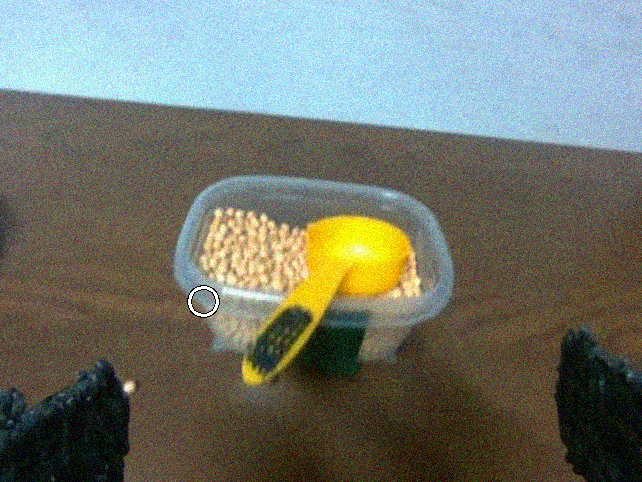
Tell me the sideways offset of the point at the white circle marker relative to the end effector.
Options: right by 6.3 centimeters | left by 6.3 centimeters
left by 6.3 centimeters
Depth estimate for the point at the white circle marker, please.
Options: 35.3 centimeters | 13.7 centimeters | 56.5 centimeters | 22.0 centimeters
22.0 centimeters
